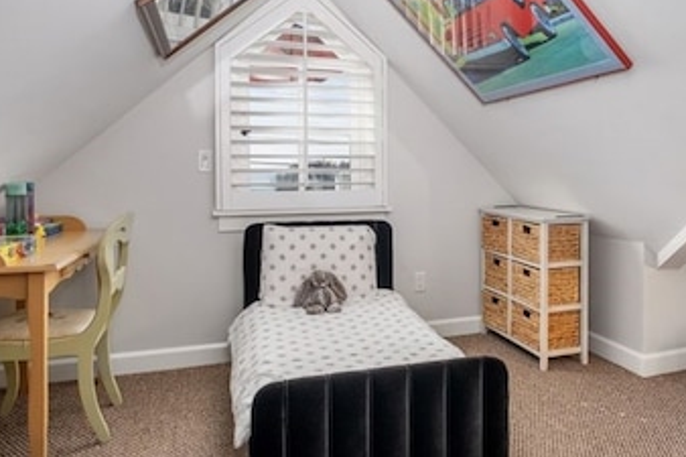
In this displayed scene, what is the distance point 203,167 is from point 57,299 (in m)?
1.00

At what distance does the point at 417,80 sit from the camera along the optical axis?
3471 millimetres

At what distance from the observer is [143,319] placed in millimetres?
3446

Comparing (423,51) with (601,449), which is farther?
(423,51)

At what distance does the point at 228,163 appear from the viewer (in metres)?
3.41

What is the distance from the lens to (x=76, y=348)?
2515 mm

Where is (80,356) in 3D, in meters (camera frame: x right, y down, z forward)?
(-1.01, 0.49, 2.53)

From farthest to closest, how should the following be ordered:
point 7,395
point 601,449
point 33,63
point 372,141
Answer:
point 372,141 → point 7,395 → point 601,449 → point 33,63

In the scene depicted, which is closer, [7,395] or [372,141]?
[7,395]

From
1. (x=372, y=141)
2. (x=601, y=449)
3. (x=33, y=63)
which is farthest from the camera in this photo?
(x=372, y=141)

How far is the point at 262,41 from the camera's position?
132 inches

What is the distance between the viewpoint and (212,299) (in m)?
3.51

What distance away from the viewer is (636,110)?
6.97 ft

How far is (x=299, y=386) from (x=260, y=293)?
1441 mm

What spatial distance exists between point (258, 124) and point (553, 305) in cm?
197

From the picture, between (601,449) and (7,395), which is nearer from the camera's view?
(601,449)

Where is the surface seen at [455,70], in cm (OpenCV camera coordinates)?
(61, -85, 297)

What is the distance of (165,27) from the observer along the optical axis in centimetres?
231

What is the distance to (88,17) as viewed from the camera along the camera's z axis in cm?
177

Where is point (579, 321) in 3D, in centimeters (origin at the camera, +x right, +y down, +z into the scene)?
(138, 54, 325)

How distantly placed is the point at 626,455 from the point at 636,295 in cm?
109

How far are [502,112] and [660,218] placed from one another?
965 mm

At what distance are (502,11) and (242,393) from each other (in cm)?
179
